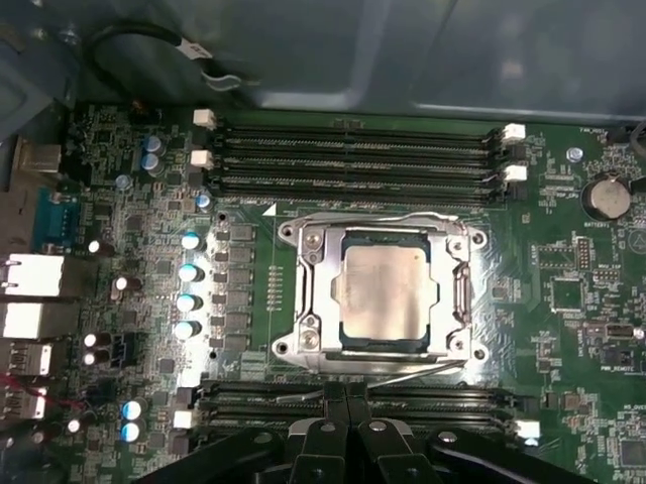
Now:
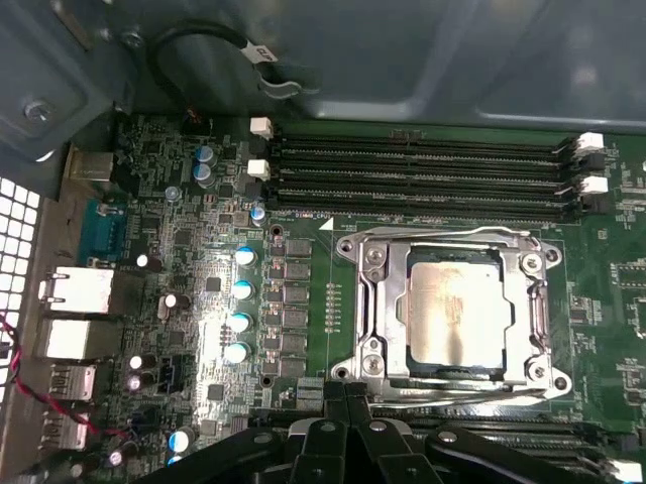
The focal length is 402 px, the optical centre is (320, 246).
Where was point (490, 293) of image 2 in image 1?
[417, 274]
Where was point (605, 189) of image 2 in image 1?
[523, 177]
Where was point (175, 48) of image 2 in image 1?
[113, 45]
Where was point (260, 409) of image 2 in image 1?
[207, 381]
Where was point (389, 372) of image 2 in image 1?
[324, 346]
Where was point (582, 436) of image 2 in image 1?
[495, 400]
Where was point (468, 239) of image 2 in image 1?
[401, 223]
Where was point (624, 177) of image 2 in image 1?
[549, 165]
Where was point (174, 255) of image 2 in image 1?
[126, 240]
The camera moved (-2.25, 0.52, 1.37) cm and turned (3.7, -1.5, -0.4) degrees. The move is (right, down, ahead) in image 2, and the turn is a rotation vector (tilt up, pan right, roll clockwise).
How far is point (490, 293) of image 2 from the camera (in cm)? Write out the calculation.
In image 1: (417, 274)
Lens distortion: small
Corrected for the turn = (417, 274) rotated by (-3.7, 1.5, 0.4) degrees = (429, 301)
Parallax in x = 429 - 490 = -61 px
Pixels from centre = 429 - 320 = 109 px
Depth = (focal length · move right - pixels from centre · move ahead) / parallax = (402 · (-2.25) - 109 · 1.37) / (-61) = (-904.5 - 149.33) / (-61) = -1053.83 / (-61) = 17.3 cm
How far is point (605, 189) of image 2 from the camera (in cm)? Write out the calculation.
In image 1: (523, 177)
Lens distortion: small
Corrected for the turn = (523, 177) rotated by (-3.7, 1.5, 0.4) degrees = (535, 204)
Parallax in x = 535 - 605 = -70 px
Pixels from centre = 535 - 320 = 215 px
Depth = (focal length · move right - pixels from centre · move ahead) / parallax = (402 · (-2.25) - 215 · 1.37) / (-70) = (-904.5 - 294.55) / (-70) = -1199.05 / (-70) = 17.1 cm
